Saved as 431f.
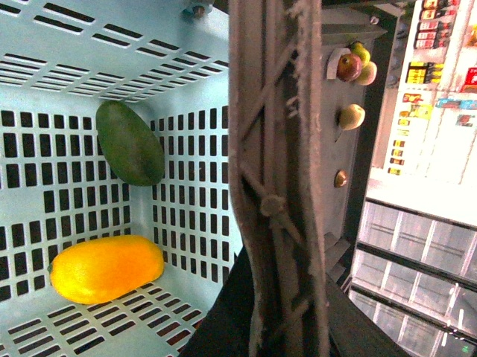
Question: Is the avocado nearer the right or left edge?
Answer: left

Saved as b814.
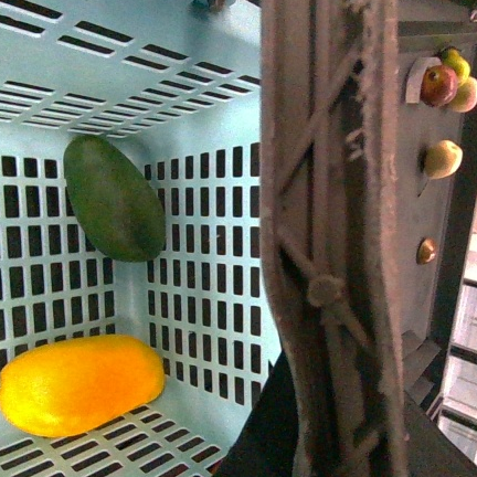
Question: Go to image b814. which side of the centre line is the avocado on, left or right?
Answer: left

